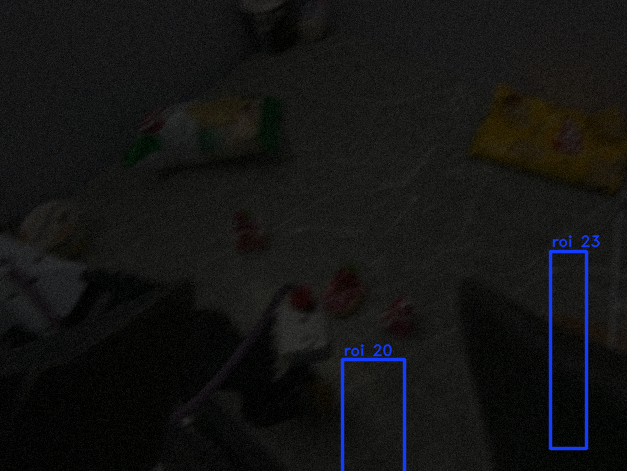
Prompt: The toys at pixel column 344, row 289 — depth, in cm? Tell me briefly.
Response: The camera is 62.4 cm from the toys at pixel column 344, row 289.

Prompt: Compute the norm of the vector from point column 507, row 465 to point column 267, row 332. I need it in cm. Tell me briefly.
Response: 38.1 cm or so.

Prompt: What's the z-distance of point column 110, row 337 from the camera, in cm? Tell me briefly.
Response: It's about 9.8 cm away.

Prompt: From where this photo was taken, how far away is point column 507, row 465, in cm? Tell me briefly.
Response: Roughly 10.3 cm from the viewpoint.

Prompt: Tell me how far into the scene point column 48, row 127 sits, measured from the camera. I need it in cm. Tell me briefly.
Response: About 79.2 cm.

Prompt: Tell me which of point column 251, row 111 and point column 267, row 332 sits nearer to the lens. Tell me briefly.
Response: Point column 267, row 332 is closer to the camera.

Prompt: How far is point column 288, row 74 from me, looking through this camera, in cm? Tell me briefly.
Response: Its depth is about 94.3 cm.

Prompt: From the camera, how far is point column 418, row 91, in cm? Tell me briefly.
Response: Looks like 85.9 cm.

